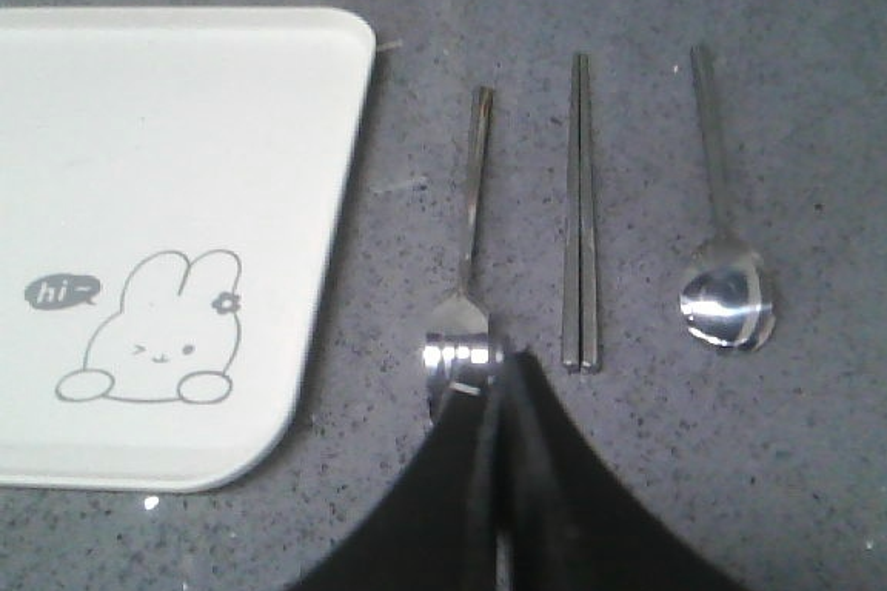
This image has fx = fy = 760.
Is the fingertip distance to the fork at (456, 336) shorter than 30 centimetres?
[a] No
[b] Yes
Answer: [b]
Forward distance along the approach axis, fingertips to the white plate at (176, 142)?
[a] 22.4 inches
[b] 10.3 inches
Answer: [b]
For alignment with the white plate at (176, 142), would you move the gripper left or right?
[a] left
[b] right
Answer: [a]
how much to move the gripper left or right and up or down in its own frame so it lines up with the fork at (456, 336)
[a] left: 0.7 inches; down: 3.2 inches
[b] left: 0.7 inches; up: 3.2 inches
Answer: [a]
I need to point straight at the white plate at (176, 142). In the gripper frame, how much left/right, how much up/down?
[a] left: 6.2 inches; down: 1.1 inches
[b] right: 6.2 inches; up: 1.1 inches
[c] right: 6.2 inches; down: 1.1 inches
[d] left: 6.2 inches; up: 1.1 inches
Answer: [a]
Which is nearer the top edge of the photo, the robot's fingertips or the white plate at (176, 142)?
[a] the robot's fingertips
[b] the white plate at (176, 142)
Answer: [b]
